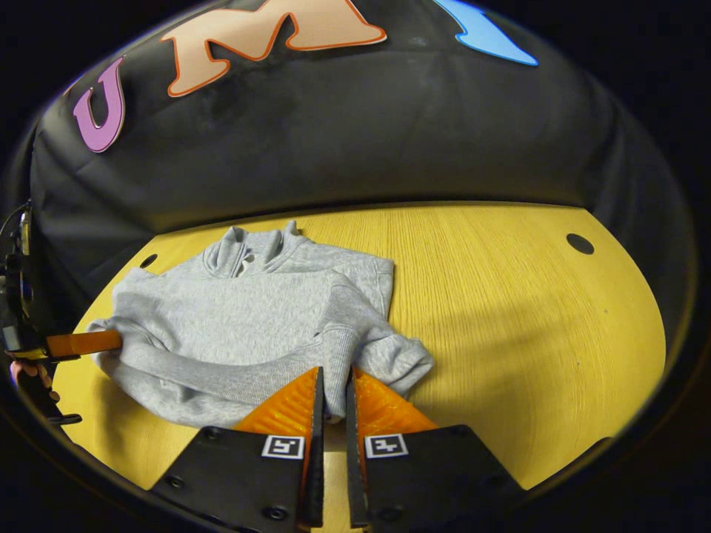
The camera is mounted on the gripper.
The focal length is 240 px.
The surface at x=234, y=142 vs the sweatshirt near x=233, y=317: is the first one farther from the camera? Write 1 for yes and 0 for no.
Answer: 1
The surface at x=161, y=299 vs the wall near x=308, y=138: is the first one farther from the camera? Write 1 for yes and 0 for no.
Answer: 0
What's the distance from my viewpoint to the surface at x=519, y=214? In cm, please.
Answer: 33 centimeters or so.
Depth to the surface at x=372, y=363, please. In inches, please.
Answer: 6 inches.
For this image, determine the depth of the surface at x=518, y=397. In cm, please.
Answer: I'd say 13 centimeters.
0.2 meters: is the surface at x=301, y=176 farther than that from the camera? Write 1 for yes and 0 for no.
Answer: 1
